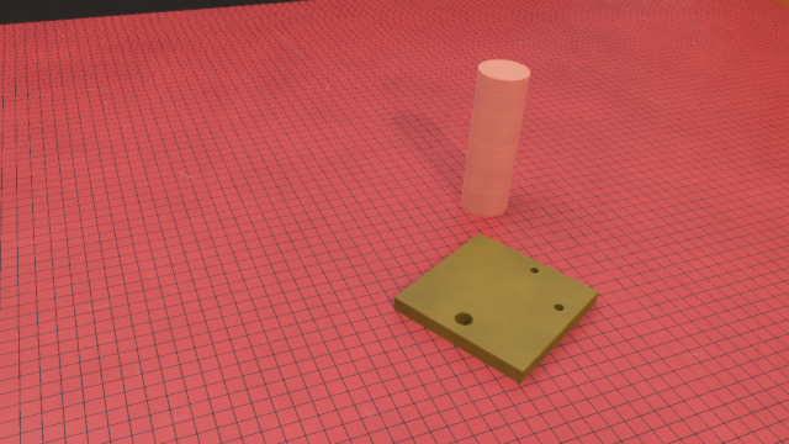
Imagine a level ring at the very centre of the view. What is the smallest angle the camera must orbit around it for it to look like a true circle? 55 degrees.
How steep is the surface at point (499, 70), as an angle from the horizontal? 0 degrees.
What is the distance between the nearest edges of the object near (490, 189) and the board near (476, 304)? 3 centimeters.
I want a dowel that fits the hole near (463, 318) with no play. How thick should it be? 1 centimeter.
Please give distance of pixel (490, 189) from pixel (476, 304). 9 centimeters.
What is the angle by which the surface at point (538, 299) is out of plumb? 90 degrees.
